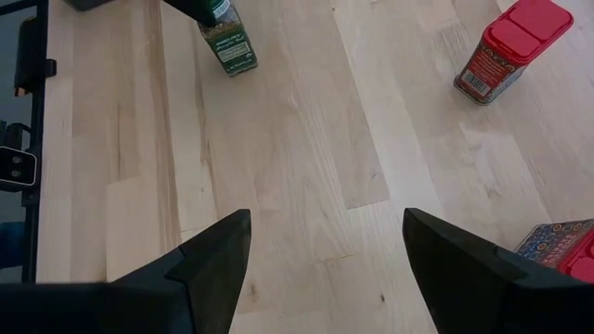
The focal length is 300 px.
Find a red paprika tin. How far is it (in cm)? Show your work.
Pixel: (529, 27)
Opposite edges: (489, 25), (527, 64)
Size in pixels = √((527 − 489)² + (64 − 25)²) = 54 px
Physical size ≈ 4.7 cm
Distance = focal length × physical size ÷ size in pixels = 300 × 4.7 ÷ 54 = 26.1 cm
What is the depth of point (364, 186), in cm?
32.1
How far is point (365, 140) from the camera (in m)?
0.334
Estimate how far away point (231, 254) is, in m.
0.083
